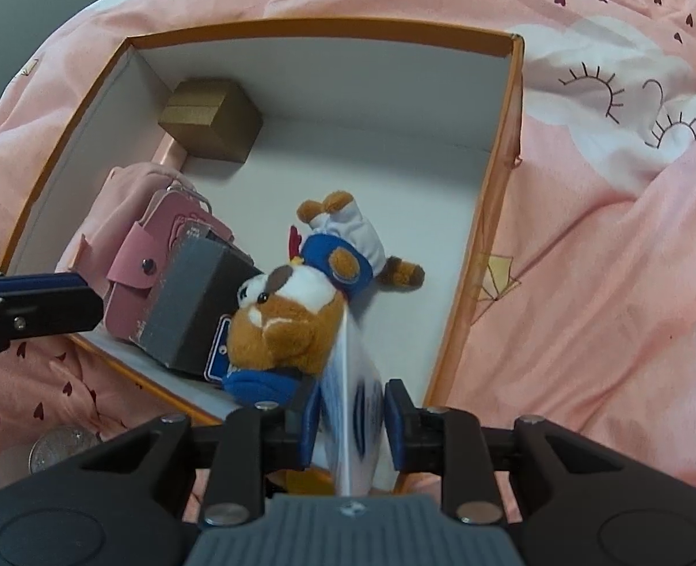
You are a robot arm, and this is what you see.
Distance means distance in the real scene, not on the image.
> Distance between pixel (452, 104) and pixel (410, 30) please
around 0.063m
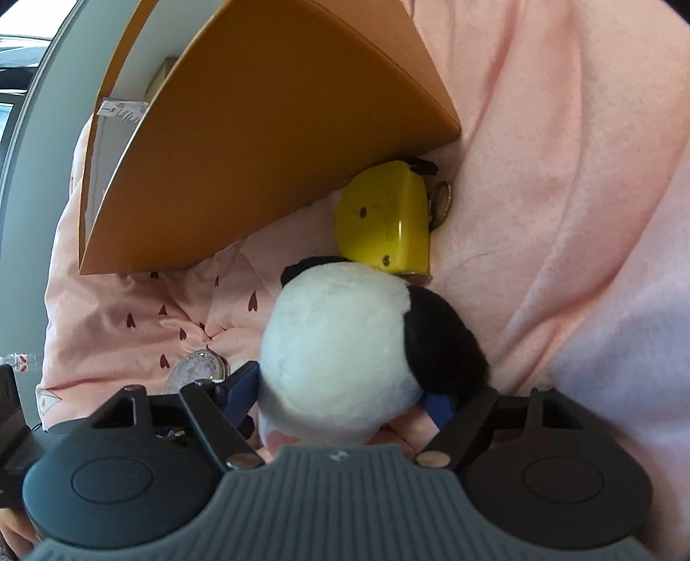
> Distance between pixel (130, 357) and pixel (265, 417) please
around 0.233m
